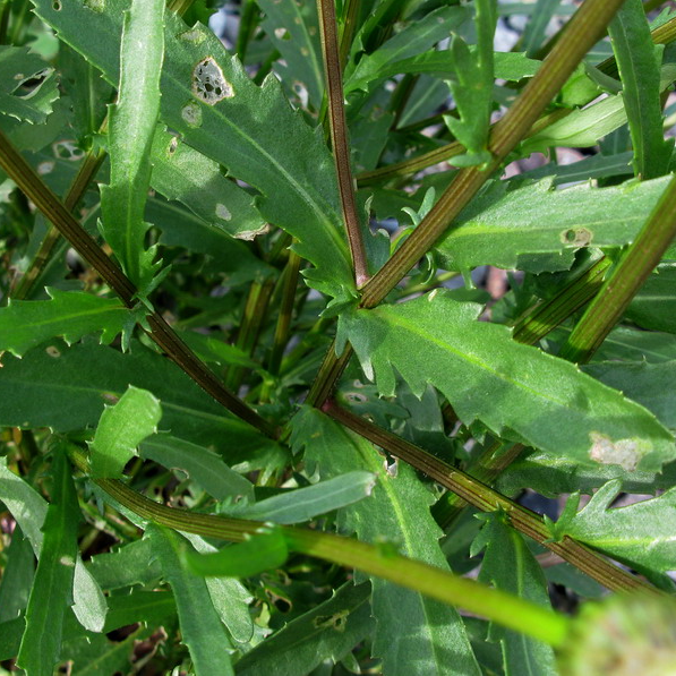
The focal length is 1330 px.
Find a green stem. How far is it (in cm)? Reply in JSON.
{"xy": [354, 558], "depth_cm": 18.8}
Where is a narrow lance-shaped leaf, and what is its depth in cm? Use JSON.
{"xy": [135, 121], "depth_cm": 23.6}
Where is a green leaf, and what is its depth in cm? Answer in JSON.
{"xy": [613, 208], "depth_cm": 23.1}
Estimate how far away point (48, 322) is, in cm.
23.4
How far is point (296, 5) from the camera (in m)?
0.341
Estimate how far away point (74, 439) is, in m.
0.271
